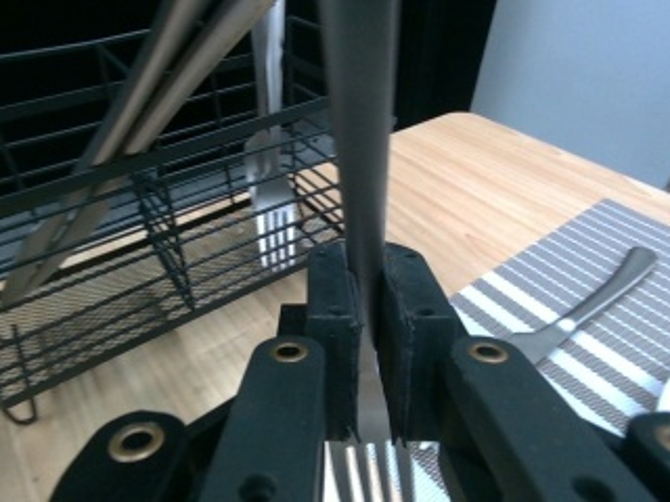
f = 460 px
> What's the z-distance of the metal fork at (359, 157) from the camera?
6.4 cm
> What's the camera's distance to the surface at (614, 268)?
31.5 cm
> Could you figure out which of the surface at (315, 318) and the surface at (256, 170) is farther away?
the surface at (256, 170)
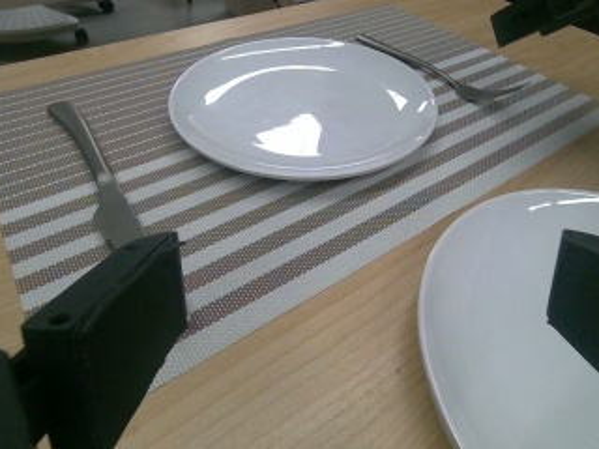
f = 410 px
> What's the z-distance of the knife at (102, 188) from the camera?
25.4 cm
> What's the camera's distance to the surface at (341, 242)?
23.2 cm
> Could you figure out which of the surface at (143, 124) and the surface at (276, 174) is farther away?
the surface at (143, 124)
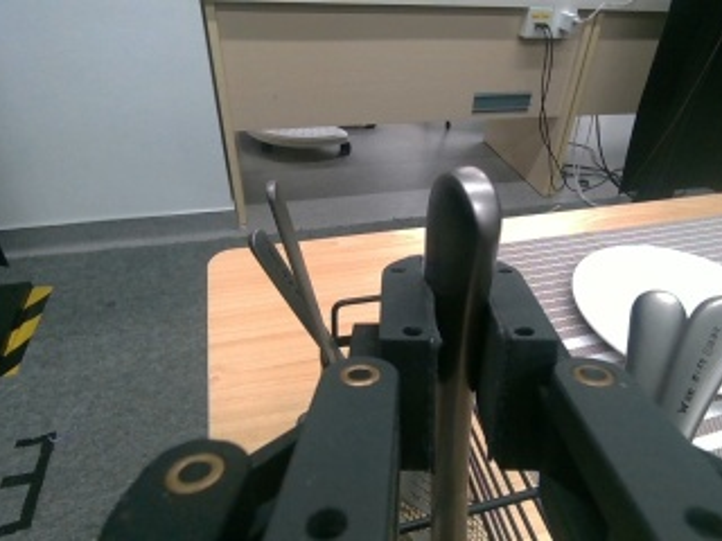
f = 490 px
> What's the z-distance of the surface at (23, 368) from the camera?
112.7 cm
> What's the camera's distance to the steel utensil at (461, 219)?
8.5 cm
> Could you figure out which of the surface at (46, 102) and the surface at (335, 271) is farther away?
the surface at (46, 102)
